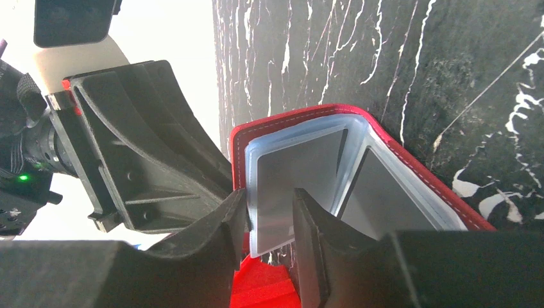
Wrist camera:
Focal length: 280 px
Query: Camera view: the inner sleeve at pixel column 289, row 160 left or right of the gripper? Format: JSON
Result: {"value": "right"}
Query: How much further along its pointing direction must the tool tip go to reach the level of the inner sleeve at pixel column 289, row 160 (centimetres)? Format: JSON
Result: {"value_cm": 0.9}
